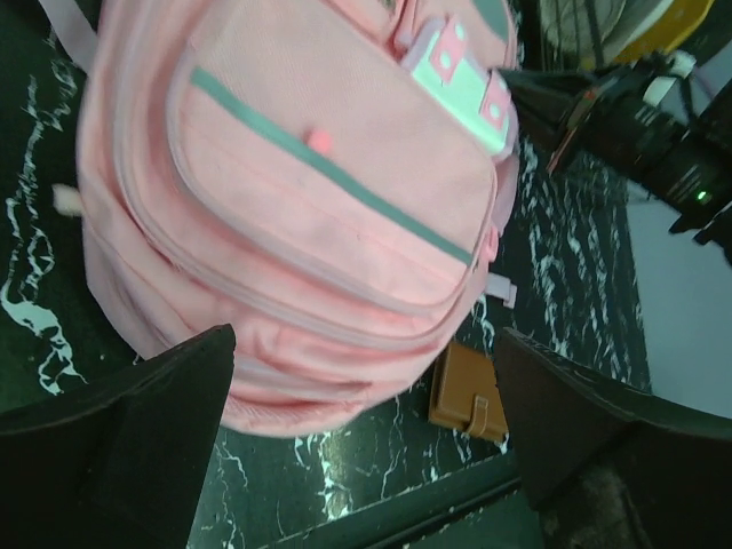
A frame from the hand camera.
**For an observer opposite the camera and looking at it, does the pink strap at (77, 37) appear to the left of the brown leather wallet at (466, 399)? Answer in JSON.**
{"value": "no"}

**A rope from the camera is just long enough to reach the brown leather wallet at (466, 399). Would it reach the pink strap at (77, 37) too? Answer in JSON.**
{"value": "yes"}

**From the viewpoint of someone standing in front of the camera but facing toward the lens, on which side, right or left, does the brown leather wallet at (466, 399) sit relative to the pink strap at (77, 37)? Answer in JSON.**
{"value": "left"}

**Were the two exactly the same model, which would appear bigger in this gripper's view, the brown leather wallet at (466, 399) or the pink strap at (77, 37)? Answer in JSON.**
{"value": "the pink strap"}

**If you rotated this photo by 180 degrees, would the brown leather wallet at (466, 399) be the higher of the two, compared with the pink strap at (77, 37)? Answer in JSON.**
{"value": "yes"}

